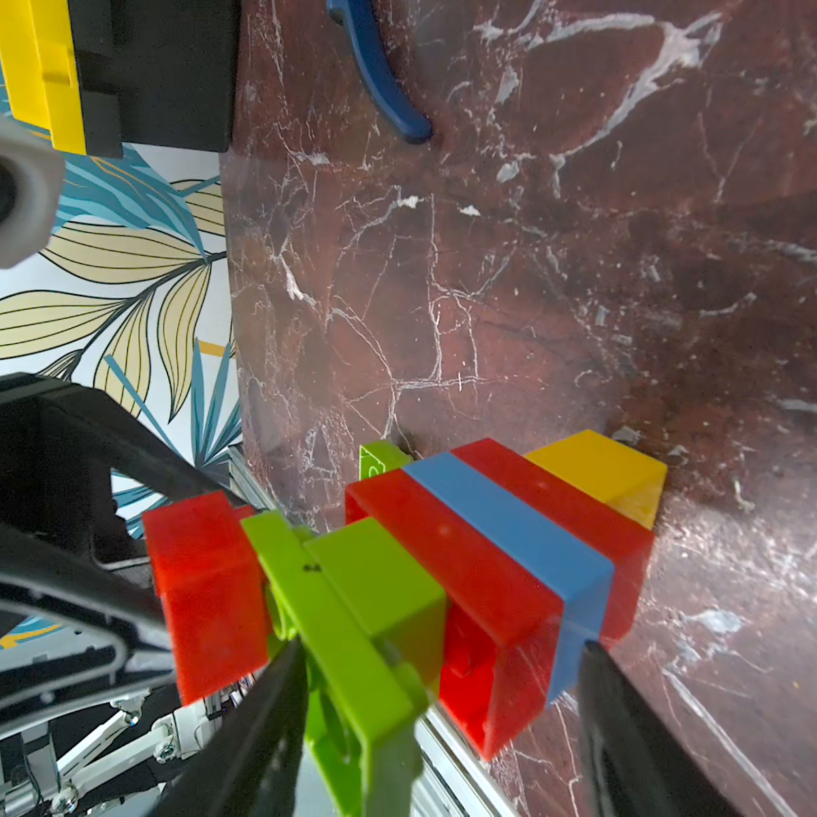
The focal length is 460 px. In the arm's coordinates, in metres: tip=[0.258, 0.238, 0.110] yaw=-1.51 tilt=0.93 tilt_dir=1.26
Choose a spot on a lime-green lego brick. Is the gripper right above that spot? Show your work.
Lime-green lego brick: pixel (394, 600)
Where the gripper would land: (445, 662)
Gap right in the image ≈ -0.006 m
Gap up in the image ≈ 0.012 m
Image right, in the arm's axes = (cos(yaw), sin(yaw)) = (cos(-1.51), sin(-1.51)) = (0.061, -0.998)
Image up, in the arm's axes = (-sin(yaw), cos(yaw)) = (0.998, 0.061)
Move = gap right * image right + gap up * image up = -0.006 * (0.061, -0.998) + 0.012 * (0.998, 0.061) = (0.012, 0.007) m
New position = tip + move = (0.258, 0.238) + (0.012, 0.007) = (0.270, 0.245) m
Distance to move = sqrt(0.012^2 + 0.007^2) = 0.014 m
Lined up (within 0.02 m)? 0.014 < 0.02, so yes
